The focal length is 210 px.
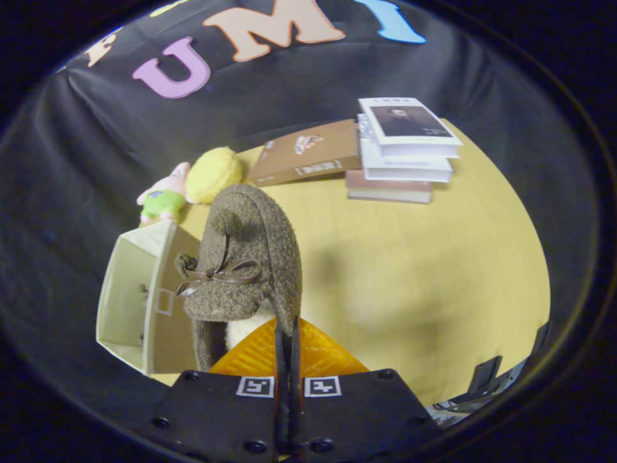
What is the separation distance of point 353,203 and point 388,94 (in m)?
0.551

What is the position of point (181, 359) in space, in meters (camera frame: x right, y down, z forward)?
(-0.182, 0.214, 0.210)

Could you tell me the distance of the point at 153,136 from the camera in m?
0.675

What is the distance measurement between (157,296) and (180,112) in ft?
2.747

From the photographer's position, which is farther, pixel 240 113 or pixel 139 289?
pixel 240 113

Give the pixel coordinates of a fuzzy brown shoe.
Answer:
(248, 257)

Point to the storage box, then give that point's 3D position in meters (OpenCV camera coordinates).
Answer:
(132, 302), at (-0.342, 0.158, 0.283)

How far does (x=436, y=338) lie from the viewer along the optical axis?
9.48 inches

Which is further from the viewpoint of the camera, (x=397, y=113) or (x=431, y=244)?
(x=397, y=113)

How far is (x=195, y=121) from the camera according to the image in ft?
2.200

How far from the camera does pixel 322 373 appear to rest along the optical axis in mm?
75

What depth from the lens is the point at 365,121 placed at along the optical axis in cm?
45.9

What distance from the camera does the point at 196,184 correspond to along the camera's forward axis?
46.0 centimetres

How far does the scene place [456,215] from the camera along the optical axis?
0.342 meters

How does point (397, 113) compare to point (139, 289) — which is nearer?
point (139, 289)

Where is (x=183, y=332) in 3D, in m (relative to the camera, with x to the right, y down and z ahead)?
(-0.183, 0.171, 0.238)

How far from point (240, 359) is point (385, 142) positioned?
1.340 feet

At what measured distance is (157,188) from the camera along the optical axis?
52.1cm

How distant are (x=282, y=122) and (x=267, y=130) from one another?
7.4 centimetres
